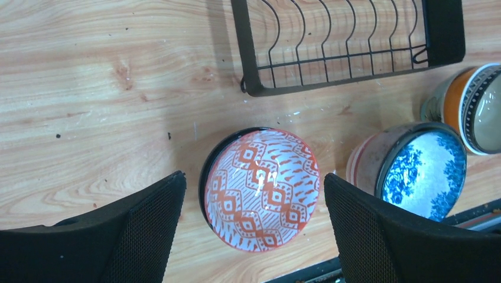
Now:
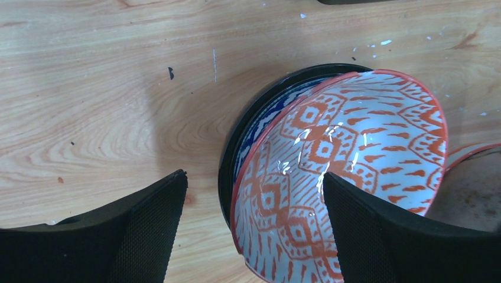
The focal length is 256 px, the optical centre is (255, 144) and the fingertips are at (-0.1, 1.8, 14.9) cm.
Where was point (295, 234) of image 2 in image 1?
[245, 226]
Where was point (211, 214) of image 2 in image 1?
[194, 227]
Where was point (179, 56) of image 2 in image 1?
[174, 126]
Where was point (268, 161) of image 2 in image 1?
[227, 182]
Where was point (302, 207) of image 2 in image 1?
[250, 211]
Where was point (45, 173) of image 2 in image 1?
[85, 201]
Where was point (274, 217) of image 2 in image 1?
[232, 216]
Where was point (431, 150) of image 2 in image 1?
[312, 168]
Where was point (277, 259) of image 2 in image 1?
[233, 235]
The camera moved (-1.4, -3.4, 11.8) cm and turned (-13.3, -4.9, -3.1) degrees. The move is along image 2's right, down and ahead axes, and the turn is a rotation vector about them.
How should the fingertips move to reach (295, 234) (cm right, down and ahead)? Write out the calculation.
In image 1: (245, 226)
Lens distortion: small
Without the rotation = (245, 226) rotated by (13.3, 4.9, 3.1) degrees = (264, 164)
Shift in y = 164 − 234 = -70 px
Pixels from centre = 164 − 144 = 20 px
Depth = (focal length × move down − pixels from centre × move ahead) ÷ shift = (256 × (-3.4) − 20 × 11.8) ÷ (-70) = (-870.4 − 236) ÷ (-70) = -1106.4 ÷ (-70) = 15.8 cm
Right of the camera = (x − centre x) × depth ÷ focal length = (295 − 255) × 15.8 ÷ 256 = 2.5 cm
Down from the camera = (y − centre y) × depth ÷ focal length = (234 − 144) × 15.8 ÷ 256 = 5.6 cm
From the fingertips = (right, down, depth) − fingertips = (2.5, 5.6, 15.8) − (-0.1, 1.8, 14.9) = (2.6, 3.8, 0.9) cm
Between the fingers? no
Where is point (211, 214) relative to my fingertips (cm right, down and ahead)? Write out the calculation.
In image 1: (194, 227)
Lens distortion: small
Without the rotation = (194, 227) rotated by (13.3, 4.9, 3.1) degrees = (216, 161)
Shift in y = 161 − 214 = -53 px
Pixels from centre = 161 − 144 = 17 px
Depth = (focal length × move down − pixels from centre × move ahead) ÷ shift = (256 × (-3.4) − 17 × 11.8) ÷ (-53) = (-870.4 − 200.6) ÷ (-53) = -1071 ÷ (-53) = 20.2 cm
Right of the camera = (x − centre x) × depth ÷ focal length = (211 − 255) × 20.2 ÷ 256 = -3.5 cm
Down from the camera = (y − centre y) × depth ÷ focal length = (214 − 144) × 20.2 ÷ 256 = 5.5 cm
From the fingertips = (right, down, depth) − fingertips = (-3.5, 5.5, 20.2) − (-0.1, 1.8, 14.9) = (-3.4, 3.7, 5.3) cm
Between the fingers? no
